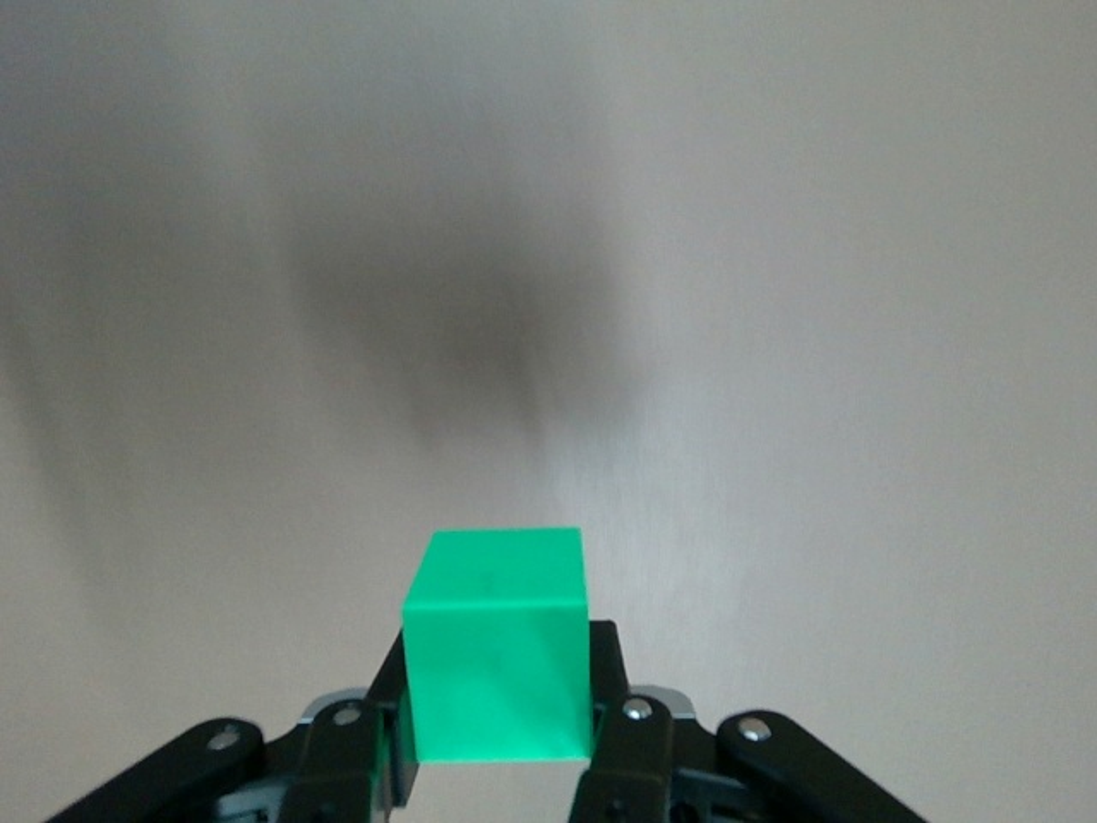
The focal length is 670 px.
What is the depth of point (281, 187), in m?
0.266
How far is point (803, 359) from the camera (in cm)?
27.1
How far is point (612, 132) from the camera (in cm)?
26.2
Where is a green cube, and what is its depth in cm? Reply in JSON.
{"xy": [497, 630], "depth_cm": 12.3}
